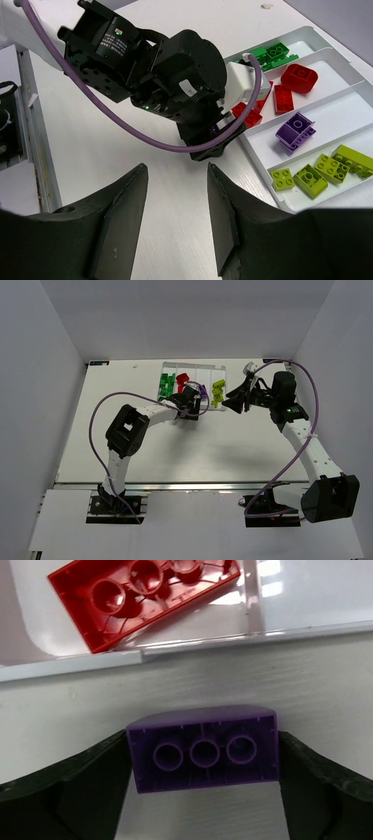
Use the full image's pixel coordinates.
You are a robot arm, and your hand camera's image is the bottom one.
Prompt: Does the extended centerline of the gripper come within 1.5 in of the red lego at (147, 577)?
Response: No.

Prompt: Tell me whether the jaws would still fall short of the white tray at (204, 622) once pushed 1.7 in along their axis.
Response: No.

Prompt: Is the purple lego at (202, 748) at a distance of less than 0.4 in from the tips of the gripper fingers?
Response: No.

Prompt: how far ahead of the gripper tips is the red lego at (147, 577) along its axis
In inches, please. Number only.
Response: 1.2

